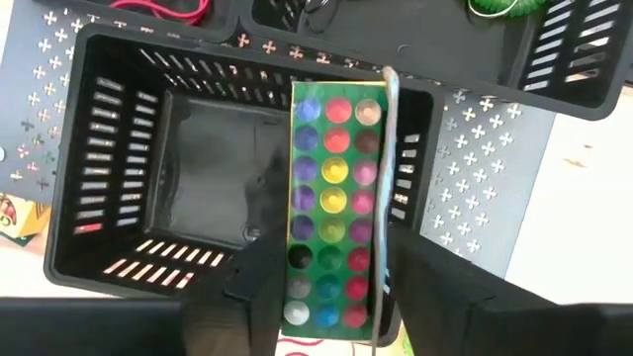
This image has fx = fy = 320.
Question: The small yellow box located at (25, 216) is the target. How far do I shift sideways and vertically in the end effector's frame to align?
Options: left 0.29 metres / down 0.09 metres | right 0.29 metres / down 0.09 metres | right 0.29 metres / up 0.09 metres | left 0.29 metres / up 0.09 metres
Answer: left 0.29 metres / down 0.09 metres

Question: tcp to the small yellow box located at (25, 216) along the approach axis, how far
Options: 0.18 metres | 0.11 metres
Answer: 0.18 metres

